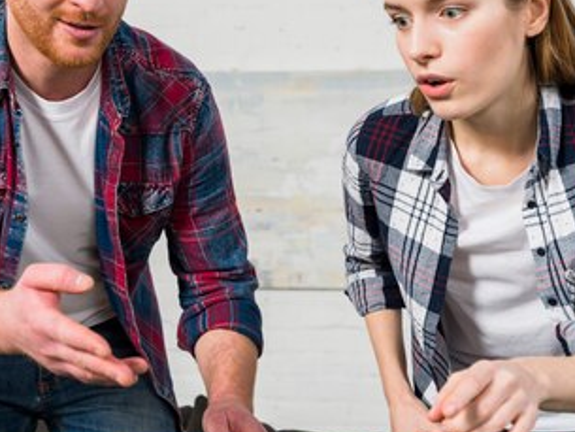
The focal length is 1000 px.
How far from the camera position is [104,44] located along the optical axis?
156 cm

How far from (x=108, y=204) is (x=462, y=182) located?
58 centimetres

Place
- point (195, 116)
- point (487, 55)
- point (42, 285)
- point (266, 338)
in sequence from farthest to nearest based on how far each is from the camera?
point (266, 338)
point (195, 116)
point (487, 55)
point (42, 285)

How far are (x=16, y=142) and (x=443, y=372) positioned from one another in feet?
2.58

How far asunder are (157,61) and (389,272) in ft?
1.81

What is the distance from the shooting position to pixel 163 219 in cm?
177

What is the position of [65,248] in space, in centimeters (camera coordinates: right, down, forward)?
(-38, 6, 169)

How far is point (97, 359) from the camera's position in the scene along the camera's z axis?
1.03 m

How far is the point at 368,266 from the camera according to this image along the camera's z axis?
1.77 meters

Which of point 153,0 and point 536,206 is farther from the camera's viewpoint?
point 153,0

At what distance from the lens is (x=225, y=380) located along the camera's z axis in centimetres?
165

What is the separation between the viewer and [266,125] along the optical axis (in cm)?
357

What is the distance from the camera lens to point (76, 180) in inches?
65.8

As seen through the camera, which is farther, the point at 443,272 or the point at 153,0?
the point at 153,0

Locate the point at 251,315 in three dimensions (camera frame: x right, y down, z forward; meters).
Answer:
(-0.07, 0.18, 1.80)

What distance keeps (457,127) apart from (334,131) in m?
1.93

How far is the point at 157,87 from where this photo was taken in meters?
1.72

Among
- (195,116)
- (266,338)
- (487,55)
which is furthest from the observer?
(266,338)

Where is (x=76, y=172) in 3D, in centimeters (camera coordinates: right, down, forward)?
(-36, -7, 167)

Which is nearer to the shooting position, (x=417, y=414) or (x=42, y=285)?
(x=42, y=285)

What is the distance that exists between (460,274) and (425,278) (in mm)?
75

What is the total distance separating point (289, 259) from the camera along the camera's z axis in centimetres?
354

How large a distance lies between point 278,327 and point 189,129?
1875 millimetres
